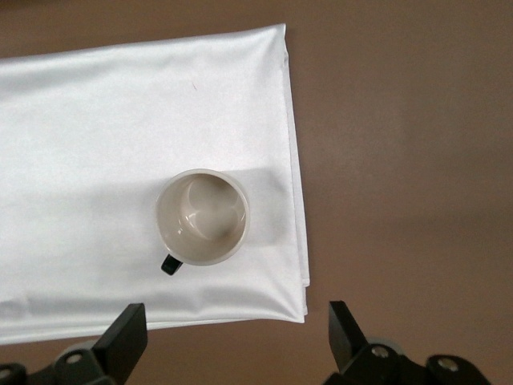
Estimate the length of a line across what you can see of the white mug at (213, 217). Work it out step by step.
True span ≈ 10.6 cm
Endpoints: (158, 224), (248, 214)
Span in pixels = √((248 − 158)² + (224 − 214)²) = 91 px
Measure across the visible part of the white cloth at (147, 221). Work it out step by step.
True span ≈ 34.9 cm
Endpoints: (135, 43), (155, 327)
Span in pixels = √((155 − 135)² + (327 − 43)²) = 285 px
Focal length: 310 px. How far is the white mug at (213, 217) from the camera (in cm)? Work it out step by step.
Distance = focal length × true span ÷ span in pixels = 310 × 10.6 ÷ 91 = 36.1 cm
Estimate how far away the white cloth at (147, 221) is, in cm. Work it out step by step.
Distance = focal length × true span ÷ span in pixels = 310 × 34.9 ÷ 285 = 38.0 cm
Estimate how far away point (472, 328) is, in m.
0.391
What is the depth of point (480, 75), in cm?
36.7
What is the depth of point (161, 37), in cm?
36.9
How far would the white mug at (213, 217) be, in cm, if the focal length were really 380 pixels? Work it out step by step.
Distance = focal length × true span ÷ span in pixels = 380 × 10.6 ÷ 91 = 44.3 cm
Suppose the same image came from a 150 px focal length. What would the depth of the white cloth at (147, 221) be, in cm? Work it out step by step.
Distance = focal length × true span ÷ span in pixels = 150 × 34.9 ÷ 285 = 18.4 cm
